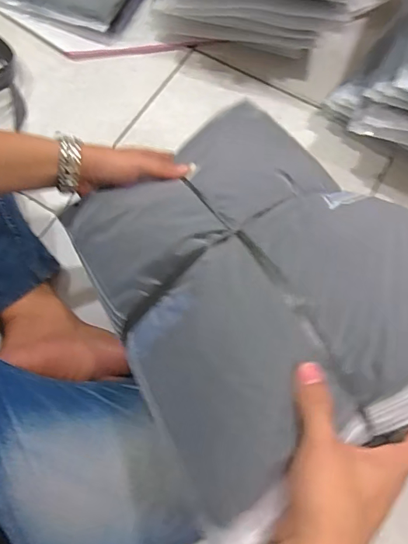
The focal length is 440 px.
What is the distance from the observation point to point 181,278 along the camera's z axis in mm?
392

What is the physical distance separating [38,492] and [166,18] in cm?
72.1

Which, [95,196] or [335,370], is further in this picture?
[95,196]

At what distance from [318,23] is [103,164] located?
1.390ft

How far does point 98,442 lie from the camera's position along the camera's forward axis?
0.432 meters

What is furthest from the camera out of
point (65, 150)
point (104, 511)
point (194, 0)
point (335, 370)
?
point (194, 0)

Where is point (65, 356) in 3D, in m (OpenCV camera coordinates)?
(-0.169, 0.100, 0.529)

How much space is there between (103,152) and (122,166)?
2.6cm

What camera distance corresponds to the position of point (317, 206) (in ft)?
1.288

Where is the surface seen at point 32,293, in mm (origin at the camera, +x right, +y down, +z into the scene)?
(-227, 26, 569)

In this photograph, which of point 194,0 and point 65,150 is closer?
point 65,150

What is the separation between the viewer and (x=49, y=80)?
0.720 metres

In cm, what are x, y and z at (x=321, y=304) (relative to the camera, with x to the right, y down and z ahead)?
(9.1, 2.4, 34.5)

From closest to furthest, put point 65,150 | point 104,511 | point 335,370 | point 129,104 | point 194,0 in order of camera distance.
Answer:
point 335,370 → point 104,511 → point 65,150 → point 194,0 → point 129,104

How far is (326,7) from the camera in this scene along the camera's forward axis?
0.630m

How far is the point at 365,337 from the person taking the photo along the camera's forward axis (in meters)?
0.332

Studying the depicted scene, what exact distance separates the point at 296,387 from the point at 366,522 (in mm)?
87

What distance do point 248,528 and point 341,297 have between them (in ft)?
0.563

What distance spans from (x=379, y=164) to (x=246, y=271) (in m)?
0.462

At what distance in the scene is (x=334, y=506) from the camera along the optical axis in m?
0.281

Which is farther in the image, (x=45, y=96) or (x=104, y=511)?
(x=45, y=96)

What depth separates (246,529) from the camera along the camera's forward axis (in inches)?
11.64

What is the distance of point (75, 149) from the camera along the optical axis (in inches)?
17.80
